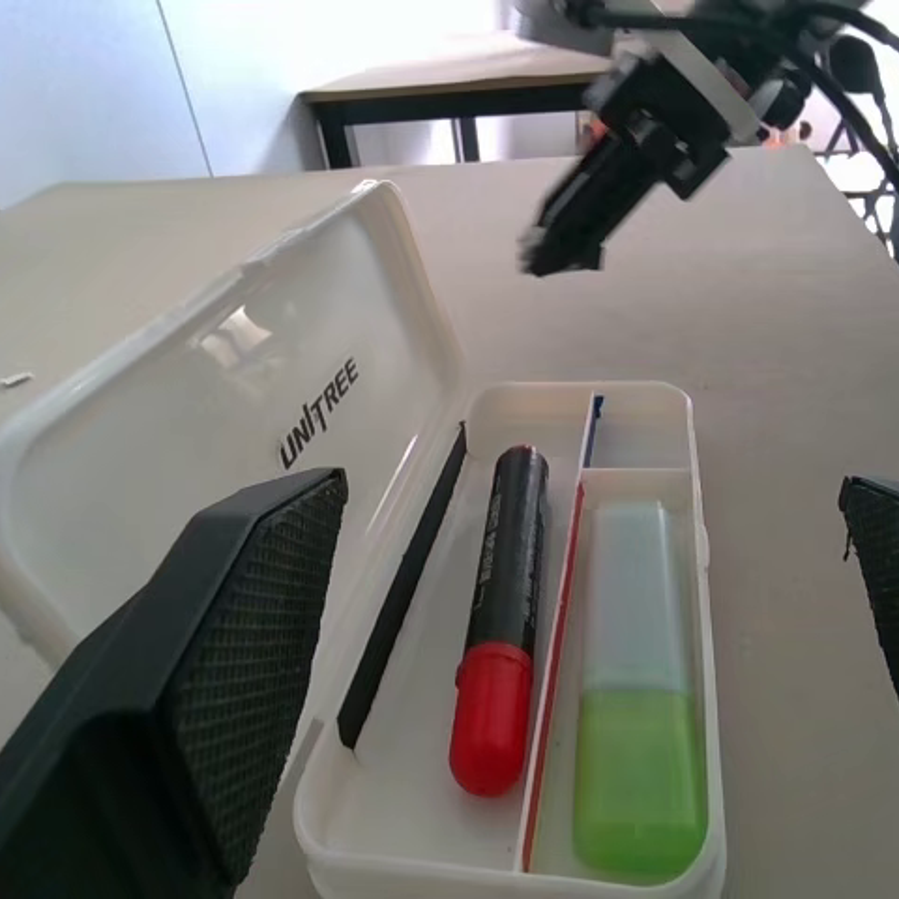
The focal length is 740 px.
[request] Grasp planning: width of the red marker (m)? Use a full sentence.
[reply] The width across the red marker works out to 0.016 meters.
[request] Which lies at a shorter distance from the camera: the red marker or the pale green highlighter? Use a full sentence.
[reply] Measured from the camera, the closer of the red marker and the pale green highlighter is the pale green highlighter.
